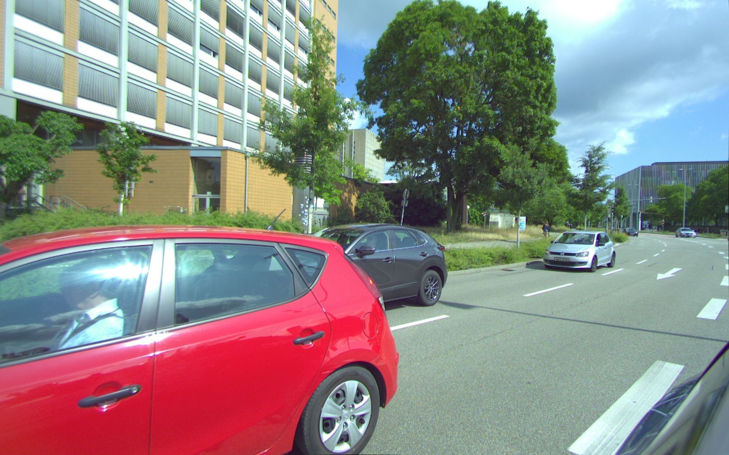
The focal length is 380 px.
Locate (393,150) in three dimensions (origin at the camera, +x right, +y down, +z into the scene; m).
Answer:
(2.82, -5.82, 31.38)

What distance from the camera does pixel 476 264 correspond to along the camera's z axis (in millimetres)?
13191

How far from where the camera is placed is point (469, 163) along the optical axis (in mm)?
29345

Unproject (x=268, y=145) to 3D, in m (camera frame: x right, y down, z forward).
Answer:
(-2.19, -1.81, 9.09)

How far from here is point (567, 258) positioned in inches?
528

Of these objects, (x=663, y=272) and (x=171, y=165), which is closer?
(x=663, y=272)

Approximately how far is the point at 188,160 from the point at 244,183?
3326 millimetres

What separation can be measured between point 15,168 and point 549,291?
77.4 feet

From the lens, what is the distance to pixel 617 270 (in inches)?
524

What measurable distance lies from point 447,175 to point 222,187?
1564 centimetres

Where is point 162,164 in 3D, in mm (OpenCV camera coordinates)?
(-11685, -3348, 22314)

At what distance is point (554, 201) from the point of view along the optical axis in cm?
5822

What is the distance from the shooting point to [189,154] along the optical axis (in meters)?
21.8

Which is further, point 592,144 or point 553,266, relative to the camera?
point 592,144

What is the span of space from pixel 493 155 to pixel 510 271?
13.9 metres

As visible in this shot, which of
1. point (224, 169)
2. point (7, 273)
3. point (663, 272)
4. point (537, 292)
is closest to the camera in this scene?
point (7, 273)

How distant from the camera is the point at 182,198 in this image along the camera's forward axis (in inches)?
864

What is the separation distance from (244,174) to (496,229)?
76.1 feet

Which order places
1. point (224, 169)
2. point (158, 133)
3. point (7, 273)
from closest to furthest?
point (7, 273), point (224, 169), point (158, 133)

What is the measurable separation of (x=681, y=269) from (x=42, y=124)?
1201 inches

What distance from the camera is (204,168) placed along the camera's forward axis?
23050 mm

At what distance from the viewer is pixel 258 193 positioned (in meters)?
23.6

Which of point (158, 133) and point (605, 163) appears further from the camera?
point (158, 133)
